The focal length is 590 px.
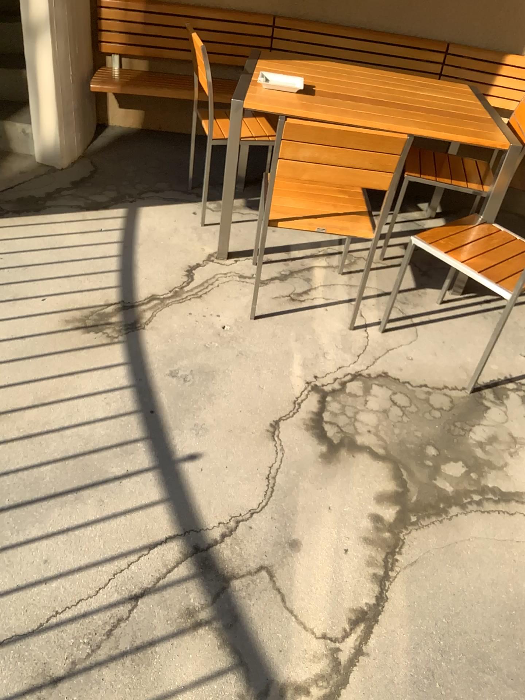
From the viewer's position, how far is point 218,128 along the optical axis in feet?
9.40

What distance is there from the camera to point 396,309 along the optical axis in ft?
8.87

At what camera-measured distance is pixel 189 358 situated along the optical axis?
2234 millimetres

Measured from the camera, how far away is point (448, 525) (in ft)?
5.91

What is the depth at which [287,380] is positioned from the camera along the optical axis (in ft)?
7.28

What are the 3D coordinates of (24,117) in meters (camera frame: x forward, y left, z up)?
(3.66, 1.49, 1.44)

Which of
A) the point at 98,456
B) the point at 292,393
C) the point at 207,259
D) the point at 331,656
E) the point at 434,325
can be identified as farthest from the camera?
the point at 207,259

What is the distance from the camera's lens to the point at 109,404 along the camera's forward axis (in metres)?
2.00

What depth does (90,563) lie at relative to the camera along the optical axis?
155 centimetres

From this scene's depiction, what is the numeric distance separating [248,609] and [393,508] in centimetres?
57

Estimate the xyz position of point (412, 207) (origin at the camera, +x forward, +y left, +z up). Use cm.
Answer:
(344, -88, 82)

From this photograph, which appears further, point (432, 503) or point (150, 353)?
point (150, 353)

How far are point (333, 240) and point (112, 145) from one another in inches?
63.7

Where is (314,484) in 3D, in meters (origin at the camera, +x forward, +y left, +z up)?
(1.86, -0.16, -0.43)

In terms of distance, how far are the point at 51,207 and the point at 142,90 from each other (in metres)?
1.12

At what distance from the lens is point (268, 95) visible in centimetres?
247

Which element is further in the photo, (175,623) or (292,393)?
(292,393)

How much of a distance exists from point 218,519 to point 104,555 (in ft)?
1.09

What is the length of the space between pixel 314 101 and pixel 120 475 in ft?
5.71

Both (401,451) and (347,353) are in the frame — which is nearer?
(401,451)

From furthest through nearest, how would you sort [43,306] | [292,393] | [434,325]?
1. [434,325]
2. [43,306]
3. [292,393]

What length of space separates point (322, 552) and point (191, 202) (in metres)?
2.20

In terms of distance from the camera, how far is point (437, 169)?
3088 millimetres
